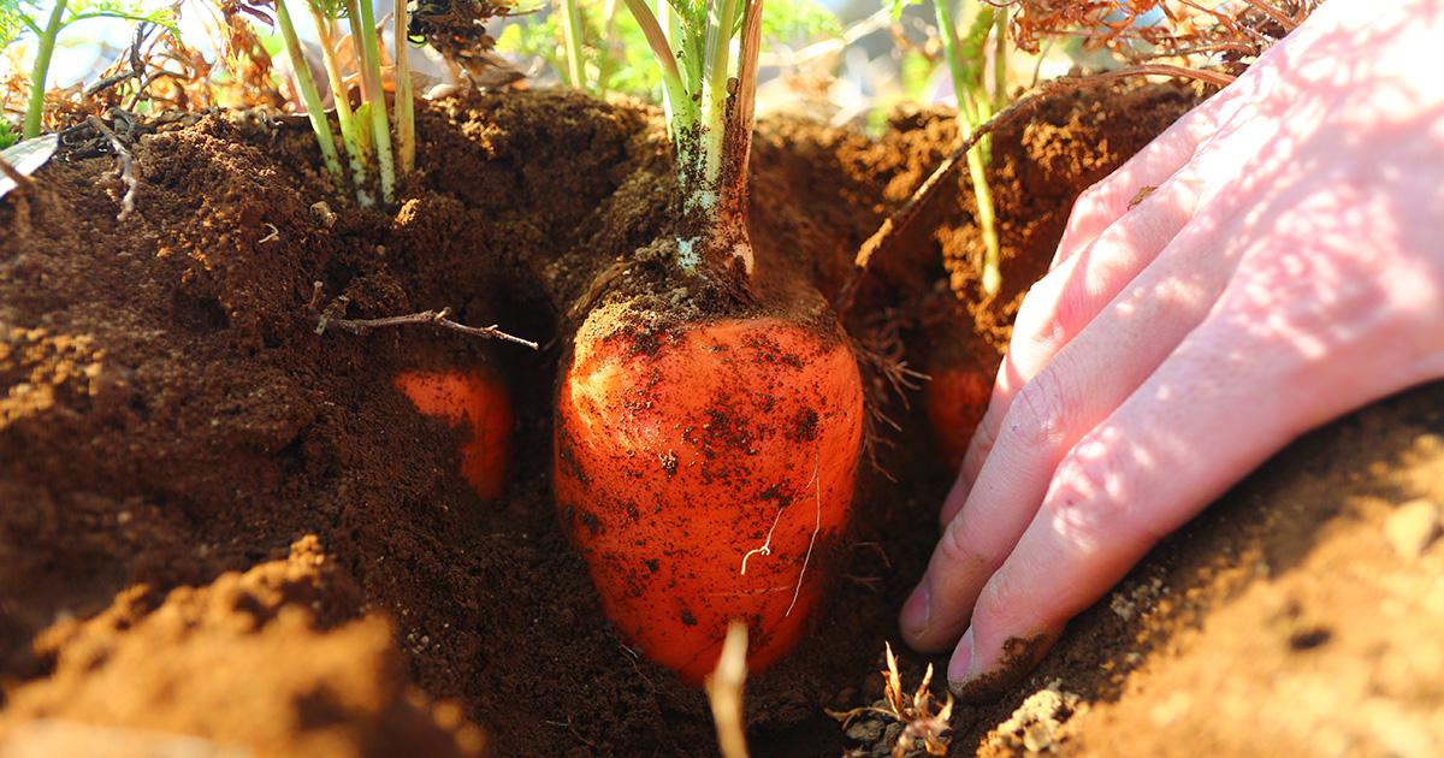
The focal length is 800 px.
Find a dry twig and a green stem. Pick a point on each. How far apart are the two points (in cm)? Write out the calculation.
Dry twig: pixel (403, 323), depth ≈ 16.1 cm
Green stem: pixel (984, 223), depth ≈ 19.9 cm
Offset across the image ≈ 13.3 cm
Depth offset = 19.9 - 16.1 = 3.8 cm
Distance = √(offset across the image² + depth offset²) = √(13.3² + 3.8²) = 13.8 cm
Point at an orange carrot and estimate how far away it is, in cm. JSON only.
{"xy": [708, 477], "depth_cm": 15.1}
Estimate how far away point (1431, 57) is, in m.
0.114
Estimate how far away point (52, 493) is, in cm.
11.1
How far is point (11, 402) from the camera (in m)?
0.112
